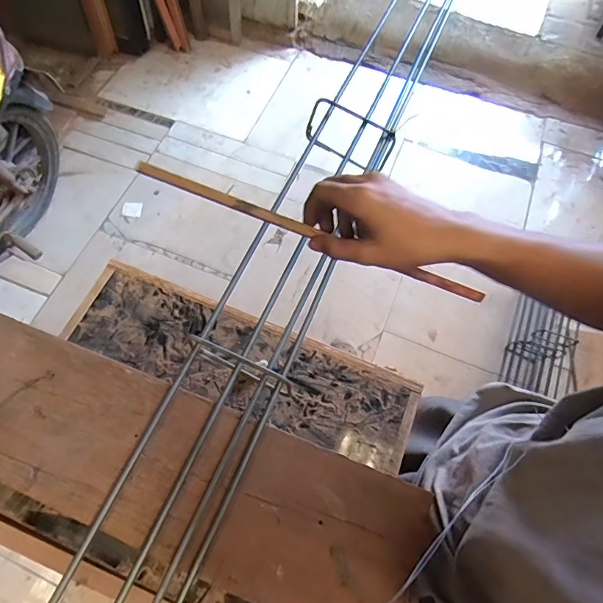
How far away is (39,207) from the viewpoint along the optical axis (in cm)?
171.0

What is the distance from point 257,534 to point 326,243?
261mm

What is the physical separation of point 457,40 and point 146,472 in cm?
260.7

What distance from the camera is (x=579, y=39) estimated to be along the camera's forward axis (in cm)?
219.7

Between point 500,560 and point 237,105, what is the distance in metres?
2.207

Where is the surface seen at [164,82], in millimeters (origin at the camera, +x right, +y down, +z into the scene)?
(-695, -1109, 2113)

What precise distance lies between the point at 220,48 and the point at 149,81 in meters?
0.440

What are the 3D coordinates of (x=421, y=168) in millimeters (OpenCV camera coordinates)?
(600, -663, 2081)

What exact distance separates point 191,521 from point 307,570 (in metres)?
0.106

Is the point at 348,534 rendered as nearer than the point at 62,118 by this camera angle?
Yes

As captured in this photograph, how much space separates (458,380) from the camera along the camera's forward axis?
1.523 m

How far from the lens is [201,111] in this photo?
2.060 metres

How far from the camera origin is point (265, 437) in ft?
1.271

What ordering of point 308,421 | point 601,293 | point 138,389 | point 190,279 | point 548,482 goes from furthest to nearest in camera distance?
1. point 190,279
2. point 308,421
3. point 138,389
4. point 601,293
5. point 548,482

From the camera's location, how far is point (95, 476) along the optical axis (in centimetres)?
37.3

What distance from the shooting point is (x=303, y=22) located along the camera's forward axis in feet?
7.341

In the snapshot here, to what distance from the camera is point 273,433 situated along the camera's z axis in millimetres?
390

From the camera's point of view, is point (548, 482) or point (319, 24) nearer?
point (548, 482)

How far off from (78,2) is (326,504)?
258.0 cm

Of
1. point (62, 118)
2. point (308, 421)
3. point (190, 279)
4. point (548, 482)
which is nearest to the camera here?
point (548, 482)

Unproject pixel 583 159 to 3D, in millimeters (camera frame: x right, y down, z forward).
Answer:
(1350, -681, 1994)

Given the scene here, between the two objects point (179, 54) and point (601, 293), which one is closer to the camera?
point (601, 293)

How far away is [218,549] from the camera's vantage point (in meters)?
0.351
